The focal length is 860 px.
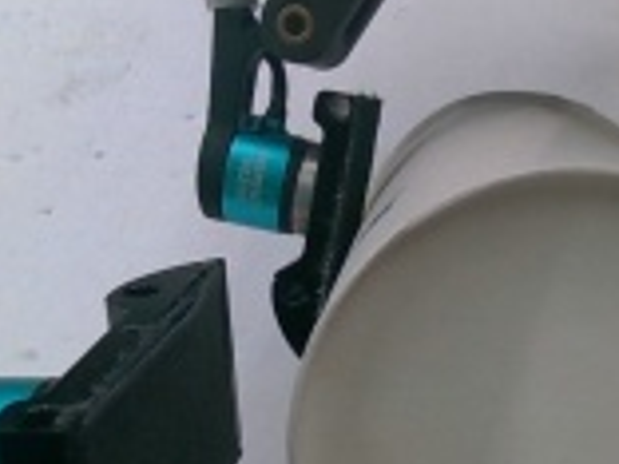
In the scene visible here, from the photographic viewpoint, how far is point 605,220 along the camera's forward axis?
6.9 centimetres

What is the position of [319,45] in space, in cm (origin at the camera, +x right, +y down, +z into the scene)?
(0.2, -2.5, 12.2)

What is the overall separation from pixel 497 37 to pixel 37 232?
0.185 m

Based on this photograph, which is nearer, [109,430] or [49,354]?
[109,430]

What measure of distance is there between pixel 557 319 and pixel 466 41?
0.939 feet

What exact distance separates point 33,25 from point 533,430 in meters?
0.324

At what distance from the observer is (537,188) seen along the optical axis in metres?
0.069

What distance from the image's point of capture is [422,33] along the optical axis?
345 millimetres

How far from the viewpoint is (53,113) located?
1.052 ft

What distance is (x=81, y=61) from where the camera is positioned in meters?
0.340

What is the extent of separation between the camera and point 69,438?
0.075 metres

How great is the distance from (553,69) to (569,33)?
24 mm

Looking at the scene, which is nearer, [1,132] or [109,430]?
[109,430]

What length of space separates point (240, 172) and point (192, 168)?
168mm

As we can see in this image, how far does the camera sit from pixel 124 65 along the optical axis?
0.337 metres

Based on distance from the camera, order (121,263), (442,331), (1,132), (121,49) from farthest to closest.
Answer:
(121,49) → (1,132) → (121,263) → (442,331)

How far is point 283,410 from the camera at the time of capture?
0.235 meters

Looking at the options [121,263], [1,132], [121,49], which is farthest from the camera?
[121,49]

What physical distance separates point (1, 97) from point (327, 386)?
28.2cm

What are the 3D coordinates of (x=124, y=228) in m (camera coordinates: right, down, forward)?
(-0.056, -0.001, 0.283)

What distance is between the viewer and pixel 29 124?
0.317m

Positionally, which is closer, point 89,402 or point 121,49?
point 89,402

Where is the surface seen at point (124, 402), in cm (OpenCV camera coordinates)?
(-1.7, 1.6, 8.2)
